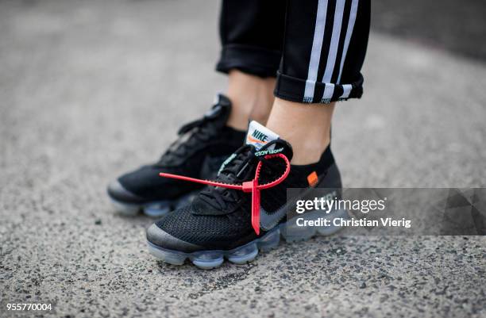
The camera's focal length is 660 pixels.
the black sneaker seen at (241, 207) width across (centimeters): 12.0
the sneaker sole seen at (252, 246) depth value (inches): 33.0
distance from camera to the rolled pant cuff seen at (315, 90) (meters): 0.798
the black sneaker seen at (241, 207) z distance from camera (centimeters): 82.6
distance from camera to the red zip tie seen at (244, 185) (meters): 0.815
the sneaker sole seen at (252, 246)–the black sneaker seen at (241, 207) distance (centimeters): 5.4
